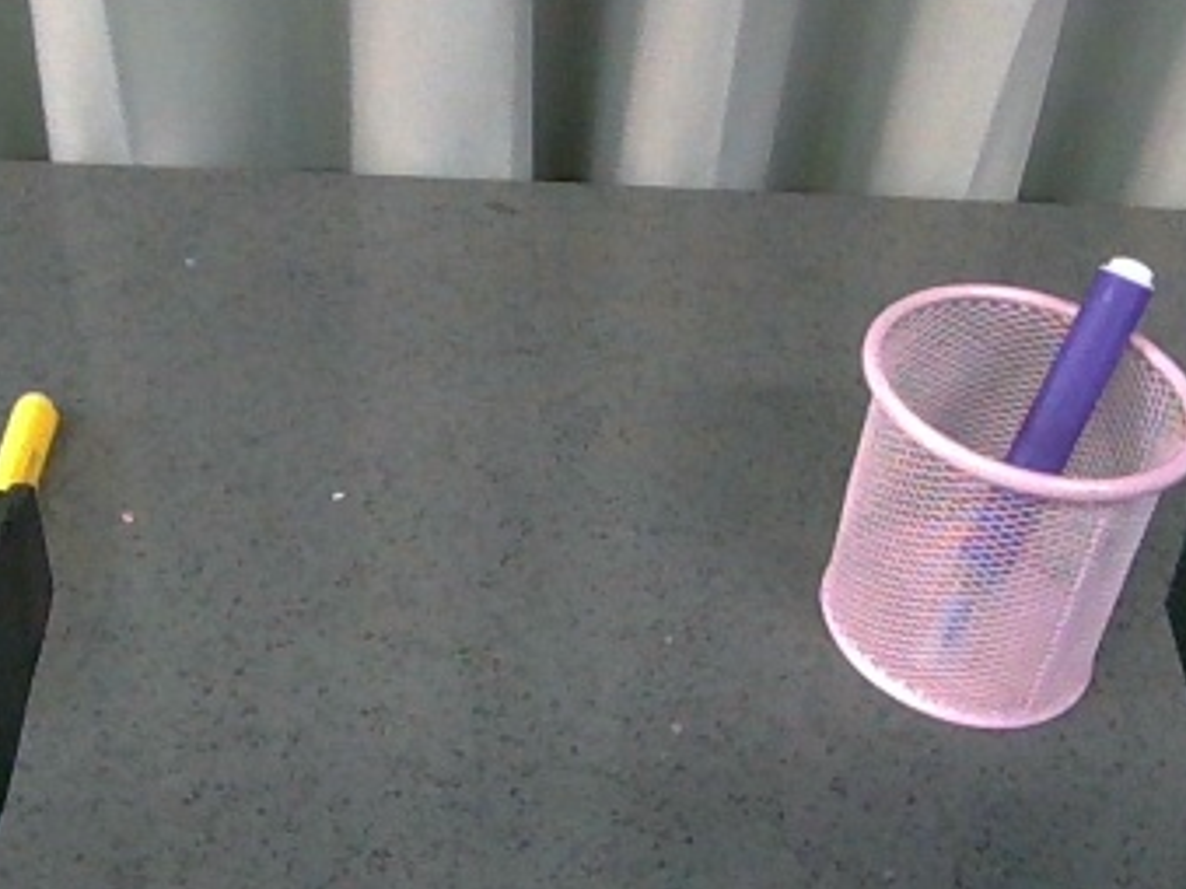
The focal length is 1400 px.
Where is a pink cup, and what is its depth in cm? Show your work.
Location: (970, 589)
Opposite edges: (888, 690), (1077, 307)
Size in pixels = sqrt((1077 - 888)**2 + (690 - 307)**2) = 427 px
Physical size ~ 12.3 cm
Distance = focal length * physical size / size in pixels = 1400 * 12.3 / 427 = 40.3 cm
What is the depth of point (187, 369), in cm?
52.8
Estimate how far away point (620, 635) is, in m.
0.421
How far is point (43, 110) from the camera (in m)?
0.716
